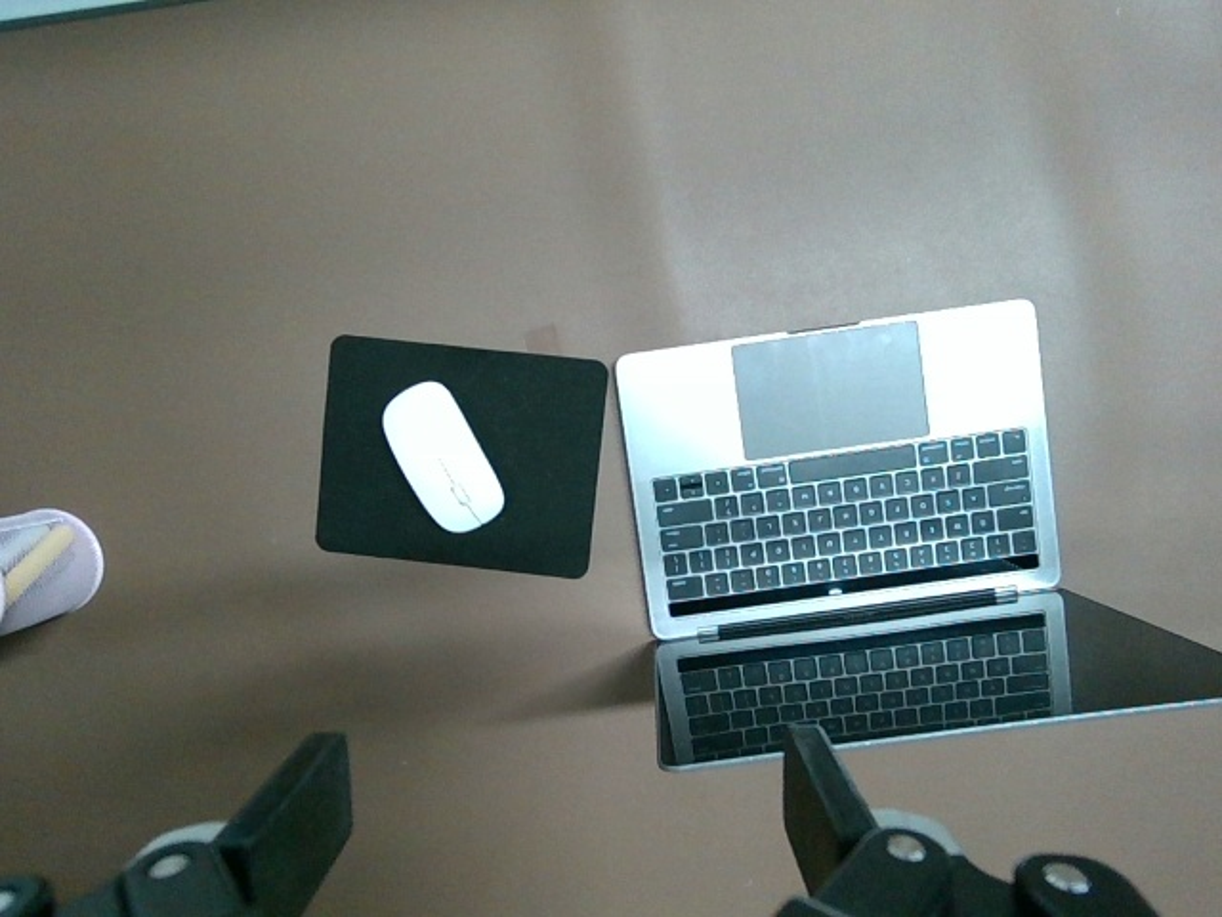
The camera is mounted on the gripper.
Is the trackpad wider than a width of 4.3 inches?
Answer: No.
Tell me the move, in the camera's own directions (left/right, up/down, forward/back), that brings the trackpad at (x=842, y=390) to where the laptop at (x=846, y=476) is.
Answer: Right: 0.1 inches / down: 2.4 inches / forward: 0.1 inches.
